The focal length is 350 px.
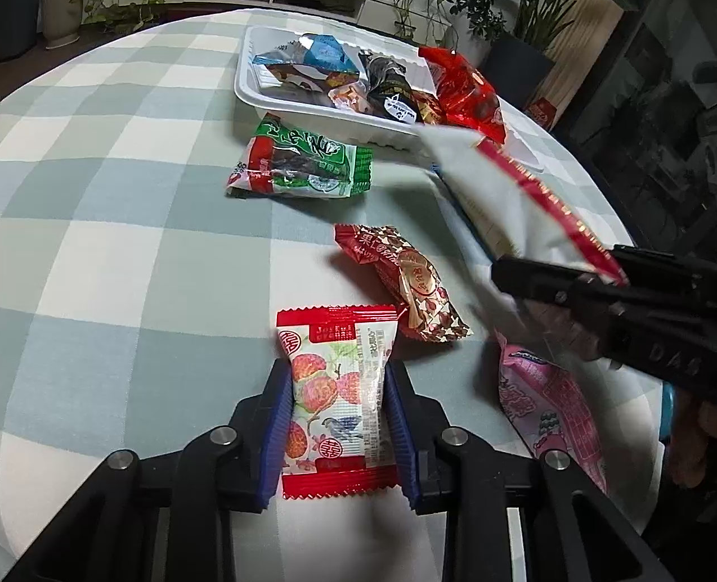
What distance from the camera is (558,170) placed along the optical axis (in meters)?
0.374

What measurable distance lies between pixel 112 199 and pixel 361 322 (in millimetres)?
139

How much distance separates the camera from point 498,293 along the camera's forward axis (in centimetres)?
19.0

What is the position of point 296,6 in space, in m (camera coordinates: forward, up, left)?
(1.402, 1.556, 0.311)

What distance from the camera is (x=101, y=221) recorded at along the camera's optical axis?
0.131 m

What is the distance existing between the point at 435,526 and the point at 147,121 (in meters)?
0.276

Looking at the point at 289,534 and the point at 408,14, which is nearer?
the point at 289,534

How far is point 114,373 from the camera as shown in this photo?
101 millimetres

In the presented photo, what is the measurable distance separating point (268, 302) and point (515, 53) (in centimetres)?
229.1

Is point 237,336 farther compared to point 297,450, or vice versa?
point 237,336

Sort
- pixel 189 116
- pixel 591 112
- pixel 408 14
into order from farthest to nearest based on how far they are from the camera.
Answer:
pixel 591 112 → pixel 408 14 → pixel 189 116

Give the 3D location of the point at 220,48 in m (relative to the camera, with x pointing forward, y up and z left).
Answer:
(0.279, 0.258, 0.143)

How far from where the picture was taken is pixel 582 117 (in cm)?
206.7

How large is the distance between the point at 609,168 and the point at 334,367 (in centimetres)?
286.1

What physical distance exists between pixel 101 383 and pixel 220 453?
0.225 feet

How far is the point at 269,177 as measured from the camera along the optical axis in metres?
0.170

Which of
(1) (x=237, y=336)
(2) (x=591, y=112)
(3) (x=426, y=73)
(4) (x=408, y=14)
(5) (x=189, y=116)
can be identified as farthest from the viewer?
(2) (x=591, y=112)

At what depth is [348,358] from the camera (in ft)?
0.382

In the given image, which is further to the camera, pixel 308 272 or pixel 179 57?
pixel 179 57

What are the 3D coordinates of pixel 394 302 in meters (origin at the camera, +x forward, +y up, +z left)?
(0.162, -0.006, -0.017)

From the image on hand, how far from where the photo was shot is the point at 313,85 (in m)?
0.228

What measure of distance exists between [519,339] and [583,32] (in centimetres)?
274.3

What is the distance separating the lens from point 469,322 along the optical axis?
0.559ft
